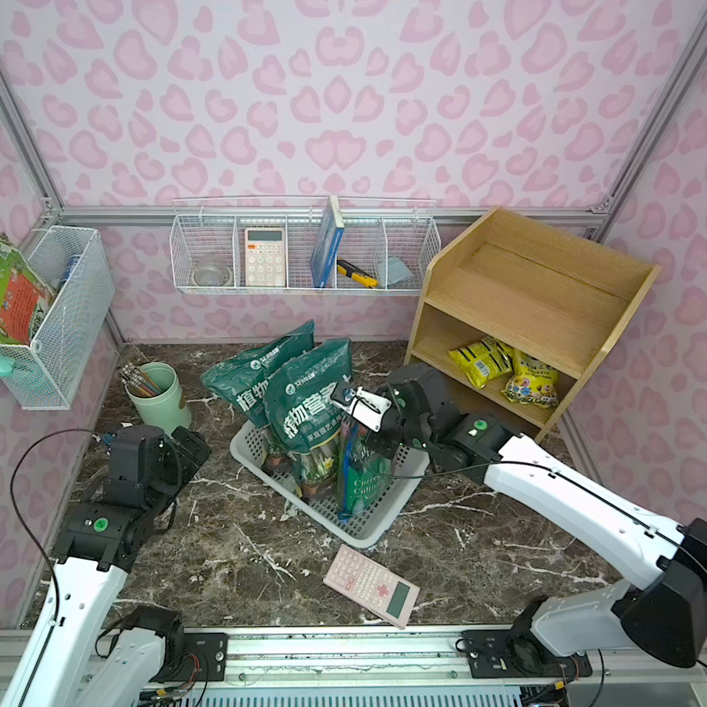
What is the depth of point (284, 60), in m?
0.78
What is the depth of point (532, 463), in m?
0.50
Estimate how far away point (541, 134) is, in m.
0.86
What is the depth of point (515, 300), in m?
0.85
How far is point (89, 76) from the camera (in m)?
0.79
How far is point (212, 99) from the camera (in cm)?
82.1
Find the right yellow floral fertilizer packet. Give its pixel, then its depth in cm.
(533, 381), 85.1 cm
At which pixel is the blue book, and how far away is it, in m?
(327, 243), 0.881 m
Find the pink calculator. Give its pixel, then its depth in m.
(376, 587), 0.809 m
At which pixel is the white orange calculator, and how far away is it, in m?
(264, 247), 0.955 m
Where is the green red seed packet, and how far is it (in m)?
(9, 299), 0.747 m
